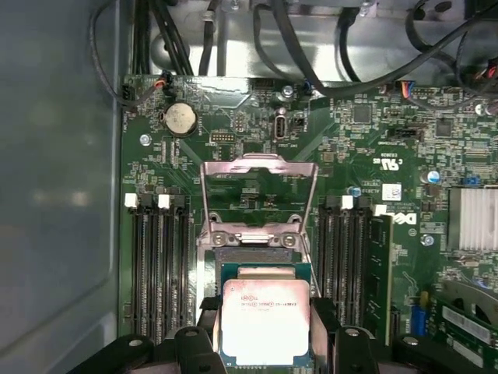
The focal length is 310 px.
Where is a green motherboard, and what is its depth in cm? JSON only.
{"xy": [377, 147], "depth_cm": 21.3}
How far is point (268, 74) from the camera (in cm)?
22.3
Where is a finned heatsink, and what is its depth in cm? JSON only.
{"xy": [472, 233], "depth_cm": 20.5}
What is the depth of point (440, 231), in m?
0.215
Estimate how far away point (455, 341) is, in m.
0.175
